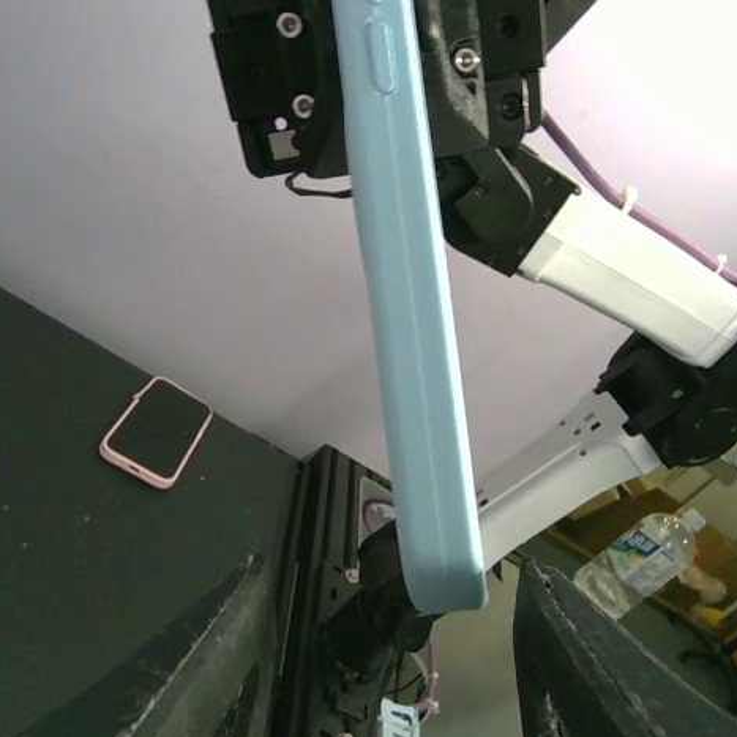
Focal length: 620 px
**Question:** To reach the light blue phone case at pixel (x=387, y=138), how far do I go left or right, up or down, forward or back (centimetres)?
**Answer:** Left 0.2 cm, up 6.4 cm and forward 2.5 cm.

